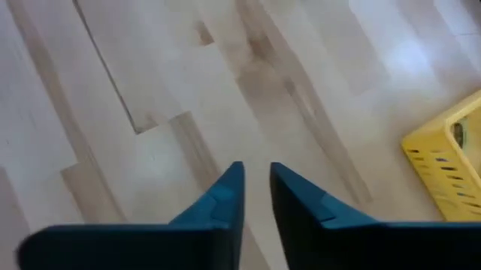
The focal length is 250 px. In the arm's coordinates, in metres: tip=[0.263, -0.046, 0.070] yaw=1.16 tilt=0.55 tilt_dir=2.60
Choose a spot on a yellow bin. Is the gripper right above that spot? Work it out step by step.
Yellow bin: at (441, 147)
Where the gripper would land: (245, 177)
Offset right in the picture ≈ 0.132 m
Offset up in the picture ≈ 0.020 m
Picture right, in the arm's axes = (cos(yaw), sin(yaw)) = (cos(1.16), sin(1.16)) = (0.399, 0.917)
Picture up, in the arm's axes = (-sin(yaw), cos(yaw)) = (-0.917, 0.399)
Move = offset right × picture right + offset up × picture up = 0.132 × (0.399, 0.917) + 0.020 × (-0.917, 0.399) = (0.034, 0.129) m
New position = tip + move = (0.263, -0.046) + (0.034, 0.129) = (0.297, 0.083) m
Length of the move = √(0.034² + 0.129²) = 0.133 m
Lined up (within 0.02 m)? 0.133 ≥ 0.02, so no
